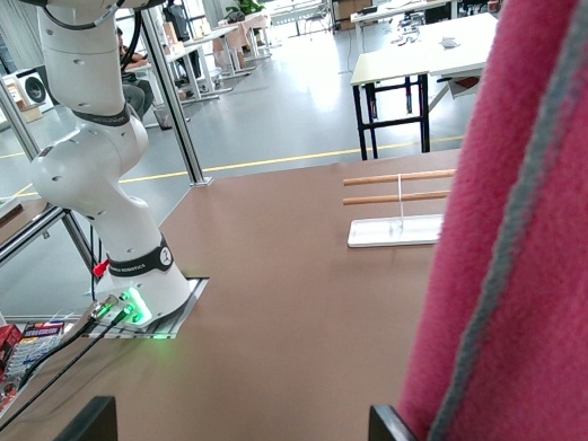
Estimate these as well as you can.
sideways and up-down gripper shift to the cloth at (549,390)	Right 3 inches / up 1 inch.
